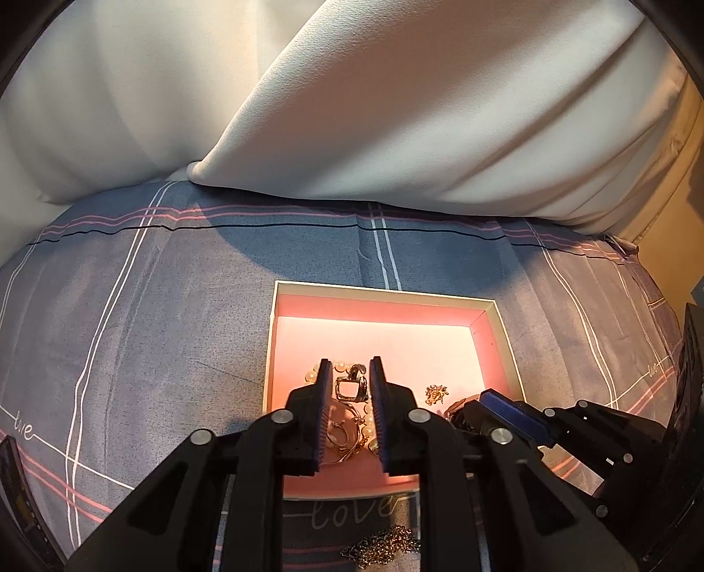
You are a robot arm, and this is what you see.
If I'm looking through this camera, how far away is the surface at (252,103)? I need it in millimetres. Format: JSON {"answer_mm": 123}
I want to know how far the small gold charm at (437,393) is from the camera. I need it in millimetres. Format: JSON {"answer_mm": 218}
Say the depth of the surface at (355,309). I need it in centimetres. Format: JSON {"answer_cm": 23.0}
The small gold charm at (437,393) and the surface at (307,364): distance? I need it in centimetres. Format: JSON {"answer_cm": 11.4}
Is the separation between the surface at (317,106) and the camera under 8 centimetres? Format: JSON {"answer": false}
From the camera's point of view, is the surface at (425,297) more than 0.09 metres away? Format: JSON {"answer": true}
